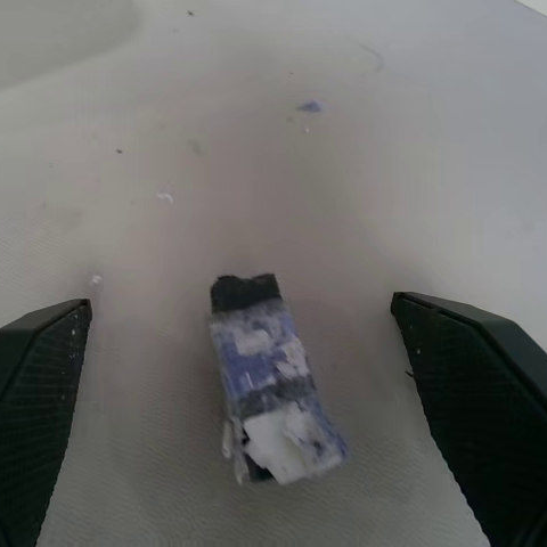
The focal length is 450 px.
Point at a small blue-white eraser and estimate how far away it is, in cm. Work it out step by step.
Position in the image: (272, 380)
Endpoints: (214, 282), (297, 479)
Size in the image = sqrt((297 - 214)**2 + (479 - 282)**2) = 214 px
Real size ~ 4.0 cm
Distance = focal length * real size / size in the image = 450 * 4.0 / 214 = 8.4 cm
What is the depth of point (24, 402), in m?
0.067
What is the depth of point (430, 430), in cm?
8.4
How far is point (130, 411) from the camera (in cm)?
9.3
